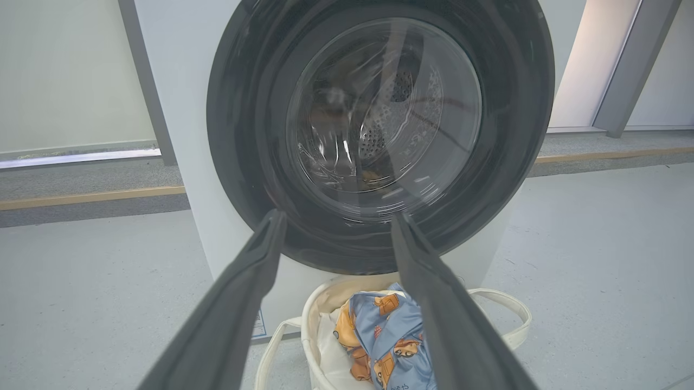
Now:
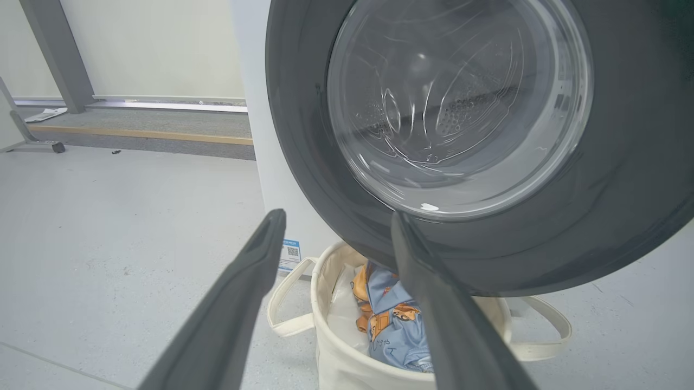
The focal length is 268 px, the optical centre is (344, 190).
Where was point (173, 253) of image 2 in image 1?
[78, 364]
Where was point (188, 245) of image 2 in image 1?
[97, 346]
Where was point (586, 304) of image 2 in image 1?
[511, 278]
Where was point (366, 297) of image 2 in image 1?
[357, 342]
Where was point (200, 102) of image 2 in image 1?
[62, 152]
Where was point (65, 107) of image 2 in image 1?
out of view
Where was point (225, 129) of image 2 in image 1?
[107, 182]
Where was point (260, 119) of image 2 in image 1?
[203, 180]
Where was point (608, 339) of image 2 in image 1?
[536, 303]
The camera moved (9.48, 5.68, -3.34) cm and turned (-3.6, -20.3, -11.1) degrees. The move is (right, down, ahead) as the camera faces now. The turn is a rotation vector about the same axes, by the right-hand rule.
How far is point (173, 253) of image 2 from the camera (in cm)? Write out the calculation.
In image 1: (78, 364)
Lens distortion: too large to triangulate
Depth by eye ≈ 78.8 cm
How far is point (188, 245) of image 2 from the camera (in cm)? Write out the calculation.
In image 1: (97, 346)
Lens distortion: too large to triangulate
Depth by eye ≈ 81.8 cm
